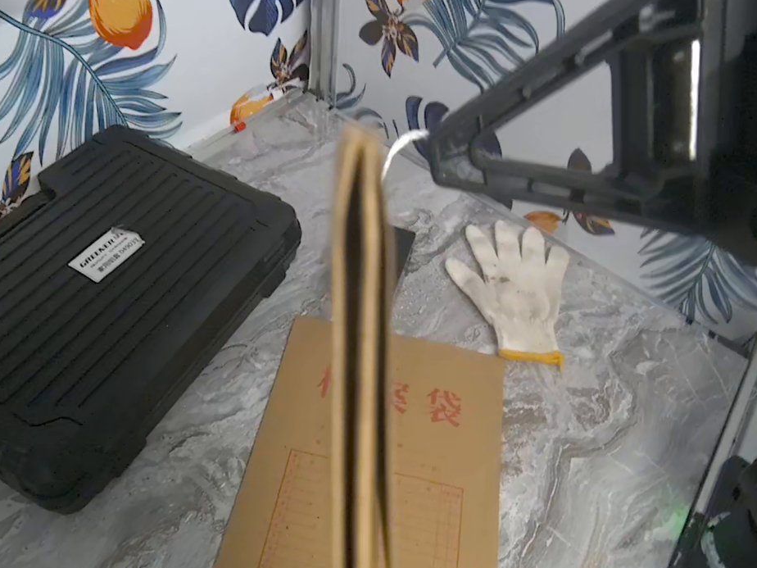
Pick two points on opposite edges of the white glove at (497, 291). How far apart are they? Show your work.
Real size ≈ 12.3 cm
Edges: (460, 289), (560, 295)
Apparent size = √((560 - 460)² + (295 - 289)²) = 100 px
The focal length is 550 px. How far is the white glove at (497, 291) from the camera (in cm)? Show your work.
Distance from the camera = focal length × real size / apparent size = 550 × 12.3 / 100 = 67.7 cm
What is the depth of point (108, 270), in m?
0.531
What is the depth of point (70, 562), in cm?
45.0
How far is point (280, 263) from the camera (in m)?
0.608
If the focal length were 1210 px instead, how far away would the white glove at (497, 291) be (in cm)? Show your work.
Distance from the camera = focal length × real size / apparent size = 1210 × 12.3 / 100 = 148.8 cm
